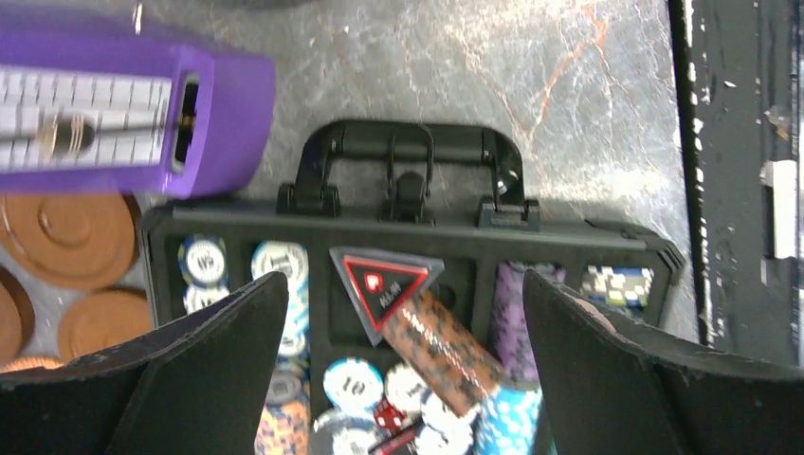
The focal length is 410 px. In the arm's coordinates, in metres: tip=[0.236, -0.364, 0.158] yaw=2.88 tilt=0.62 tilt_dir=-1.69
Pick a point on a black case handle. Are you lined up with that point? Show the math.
Black case handle: pixel (353, 139)
Spot straight below the gripper: (421, 215)
Error right in the picture ≈ -0.045 m
Error up in the picture ≈ 0.043 m
Picture right, in the arm's axes = (cos(yaw), sin(yaw)) = (cos(2.88), sin(2.88)) = (-0.966, 0.259)
Picture up, in the arm's axes = (-sin(yaw), cos(yaw)) = (-0.259, -0.966)
Move = error right · picture right + error up · picture up = -0.045 · (-0.966, 0.259) + 0.043 · (-0.259, -0.966) = (0.032, -0.053) m
New position = tip + move = (0.236, -0.364) + (0.032, -0.053) = (0.268, -0.417) m
Length of the move = √(0.032² + (-0.053)²) = 0.062 m
Lined up (within 0.02 m)? 0.062 ≥ 0.02, so no
